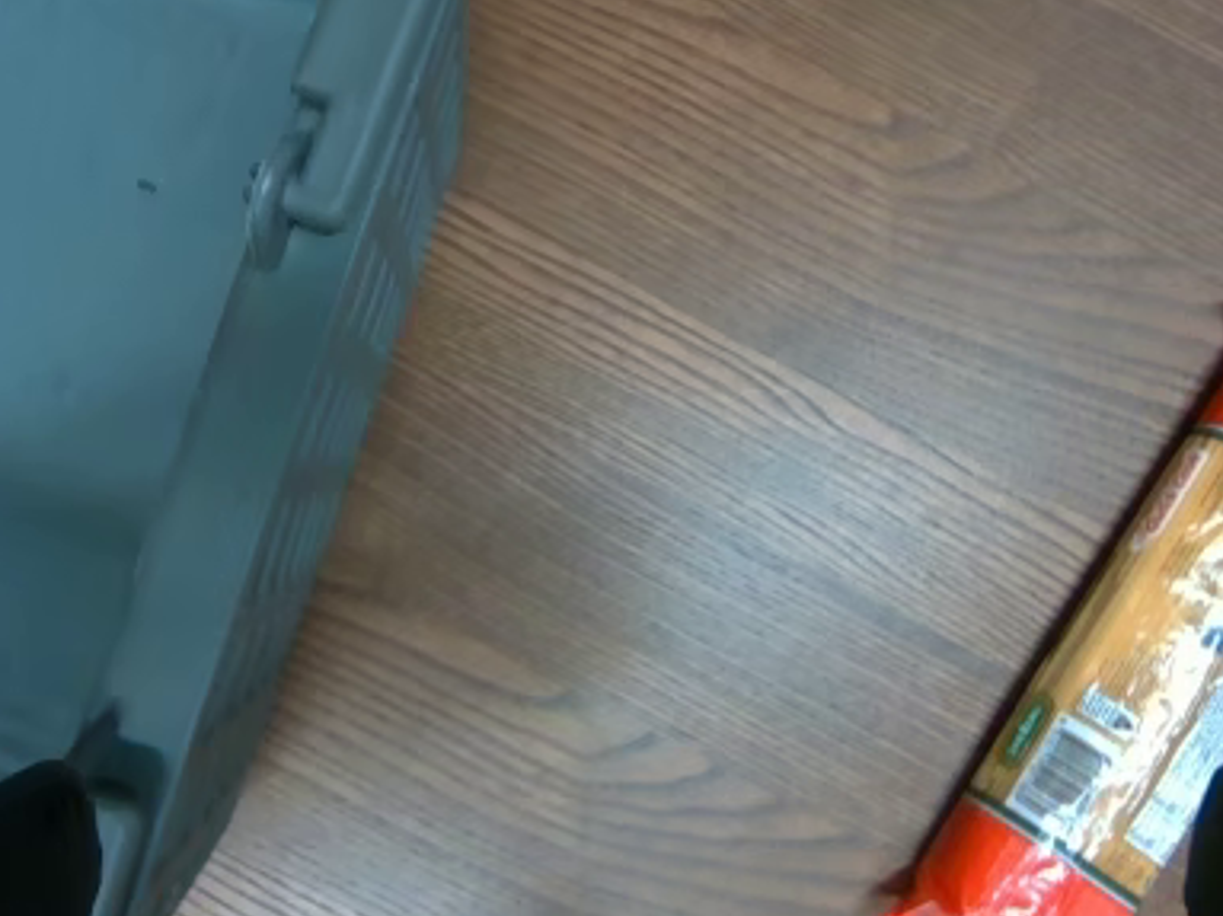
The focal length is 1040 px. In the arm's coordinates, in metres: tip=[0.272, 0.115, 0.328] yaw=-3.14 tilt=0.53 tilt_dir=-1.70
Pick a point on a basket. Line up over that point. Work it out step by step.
Basket: pixel (30, 122)
Going straight down, the gripper lands at: (561, 591)
Gap right in the picture ~ -0.217 m
Gap up in the picture ~ 0.185 m
Picture right, in the arm's axes = (cos(yaw), sin(yaw)) = (cos(-3.14), sin(-3.14)) = (-1.000, -0.002)
Picture up, in the arm's axes = (-sin(yaw), cos(yaw)) = (0.002, -1.000)
Move = gap right * picture right + gap up * picture up = -0.217 * (-1.000, -0.002) + 0.185 * (0.002, -1.000) = (0.217, -0.185) m
Target = tip + move = (0.272, 0.115) + (0.217, -0.185) = (0.489, -0.070) m
Distance to move = sqrt(0.217**2 + (-0.185)**2) = 0.285 m
Lined up before moving (within 0.02 m)? 0.285 >= 0.02, so no
